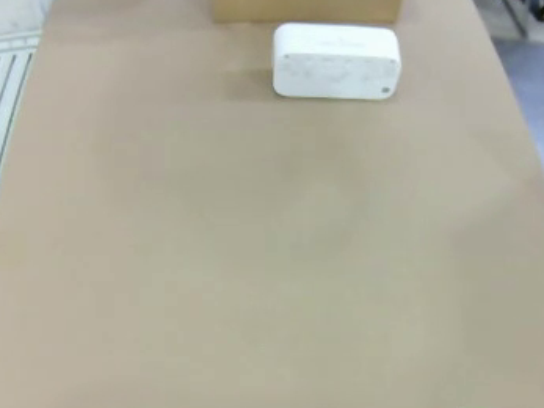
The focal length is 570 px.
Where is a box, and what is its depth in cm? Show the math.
Position in the image: (334, 60)
Endpoints: (271, 59), (400, 64)
Span in the image = √((400 − 271)² + (64 − 59)²) = 129 px
Physical span ≈ 13.6 cm
Distance = focal length × physical span ÷ span in the image = 570 × 13.6 ÷ 129 = 60.1 cm
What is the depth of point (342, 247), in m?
0.54
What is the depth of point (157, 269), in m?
0.52
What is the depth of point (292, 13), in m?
0.67
